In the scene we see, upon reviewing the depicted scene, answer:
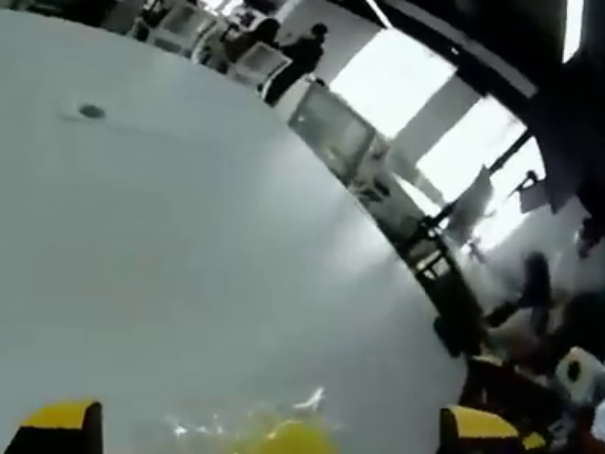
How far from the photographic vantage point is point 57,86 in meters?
0.338

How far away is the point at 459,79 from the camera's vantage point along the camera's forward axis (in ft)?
14.104

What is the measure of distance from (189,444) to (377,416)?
0.227 meters

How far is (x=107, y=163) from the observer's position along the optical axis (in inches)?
12.05

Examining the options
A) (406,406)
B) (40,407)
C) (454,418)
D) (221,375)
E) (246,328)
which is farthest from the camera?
(406,406)

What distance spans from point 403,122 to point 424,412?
5040 millimetres

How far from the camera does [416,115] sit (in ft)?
15.359

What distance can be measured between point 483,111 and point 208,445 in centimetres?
519.8

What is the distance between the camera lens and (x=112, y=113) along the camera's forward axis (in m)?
0.384

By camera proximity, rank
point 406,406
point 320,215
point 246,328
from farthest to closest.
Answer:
point 320,215 > point 406,406 > point 246,328

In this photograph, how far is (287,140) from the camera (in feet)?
2.855

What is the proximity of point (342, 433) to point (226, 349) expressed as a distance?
5.52 inches

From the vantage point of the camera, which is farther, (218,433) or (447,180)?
(447,180)

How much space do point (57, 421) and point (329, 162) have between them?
1.491 m

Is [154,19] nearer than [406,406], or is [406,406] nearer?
[406,406]

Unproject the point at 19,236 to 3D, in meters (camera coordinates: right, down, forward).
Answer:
(-0.212, 0.001, 0.174)

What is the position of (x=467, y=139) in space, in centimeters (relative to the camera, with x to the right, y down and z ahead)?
(246.1, -133.9, 425.0)

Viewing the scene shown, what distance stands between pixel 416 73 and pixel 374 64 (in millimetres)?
797

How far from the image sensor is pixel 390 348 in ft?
1.451

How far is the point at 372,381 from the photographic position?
13.89 inches

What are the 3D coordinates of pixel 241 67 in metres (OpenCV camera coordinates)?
(-0.520, -1.469, 2.662)

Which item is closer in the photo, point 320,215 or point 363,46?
point 320,215

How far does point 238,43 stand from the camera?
2.752 metres
